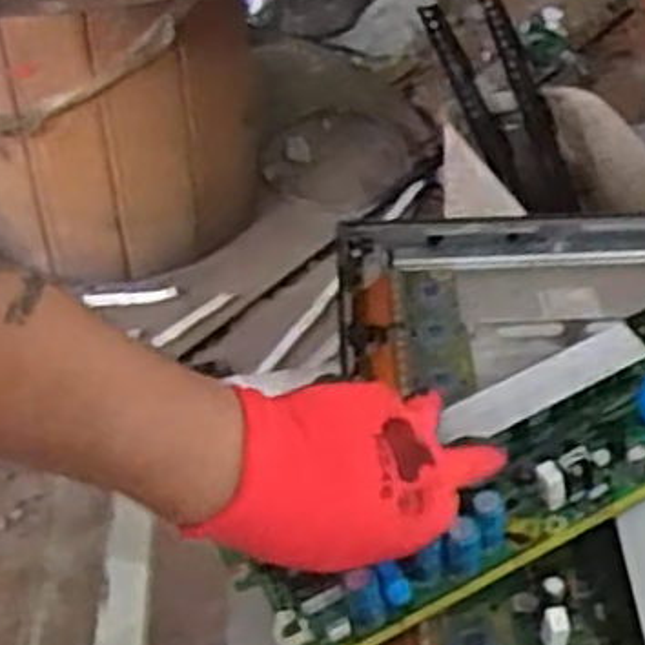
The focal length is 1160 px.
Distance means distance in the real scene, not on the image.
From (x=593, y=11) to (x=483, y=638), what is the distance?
1.25 m

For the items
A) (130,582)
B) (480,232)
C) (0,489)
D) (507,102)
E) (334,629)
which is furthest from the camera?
(507,102)

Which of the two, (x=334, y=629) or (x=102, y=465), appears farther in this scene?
(x=334, y=629)

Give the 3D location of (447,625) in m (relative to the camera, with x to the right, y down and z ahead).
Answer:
(0.065, 0.155, 0.610)

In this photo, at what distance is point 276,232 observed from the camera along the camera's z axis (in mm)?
1300

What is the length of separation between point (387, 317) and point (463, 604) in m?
0.22

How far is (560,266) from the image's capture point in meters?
0.83

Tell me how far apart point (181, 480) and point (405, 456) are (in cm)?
10.7

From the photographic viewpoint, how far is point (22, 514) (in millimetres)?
1125

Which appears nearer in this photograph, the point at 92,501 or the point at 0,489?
the point at 92,501

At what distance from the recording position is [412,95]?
148.6 centimetres

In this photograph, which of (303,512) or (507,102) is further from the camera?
(507,102)

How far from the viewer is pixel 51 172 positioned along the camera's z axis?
1.16m

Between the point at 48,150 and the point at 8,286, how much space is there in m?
0.70

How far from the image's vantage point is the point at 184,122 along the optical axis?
114.5 centimetres

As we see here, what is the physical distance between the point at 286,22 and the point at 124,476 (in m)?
1.20

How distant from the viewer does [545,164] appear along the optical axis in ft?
4.17

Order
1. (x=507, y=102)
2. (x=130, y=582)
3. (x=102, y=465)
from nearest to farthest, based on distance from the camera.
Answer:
(x=102, y=465)
(x=130, y=582)
(x=507, y=102)

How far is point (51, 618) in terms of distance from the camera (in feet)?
2.22

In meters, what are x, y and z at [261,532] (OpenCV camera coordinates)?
(-0.025, 0.090, 0.518)

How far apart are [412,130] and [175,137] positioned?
0.39m

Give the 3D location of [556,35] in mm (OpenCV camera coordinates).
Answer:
(324, -398, 1570)

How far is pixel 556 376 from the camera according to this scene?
638mm
